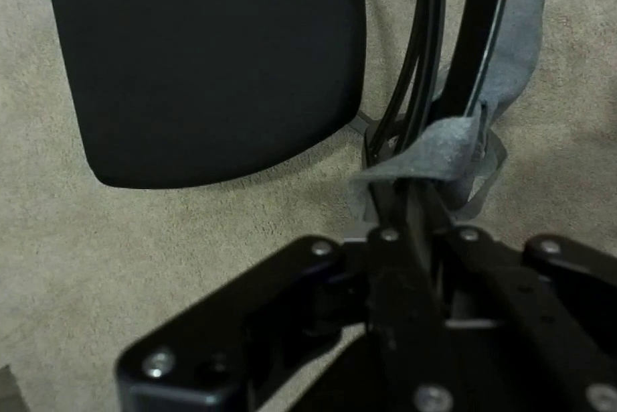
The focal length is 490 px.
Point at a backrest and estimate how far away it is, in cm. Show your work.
Pixel: (212, 15)
Opposite edges: (63, 58), (364, 58)
Size in pixels = 364 - 63 = 301 px
True size ≈ 42.2 cm
Depth = focal length × true size / size in pixels = 490 × 42.2 / 301 = 68.7 cm
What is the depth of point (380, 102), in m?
1.075
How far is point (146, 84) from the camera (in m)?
0.669
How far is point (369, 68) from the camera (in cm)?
106.7
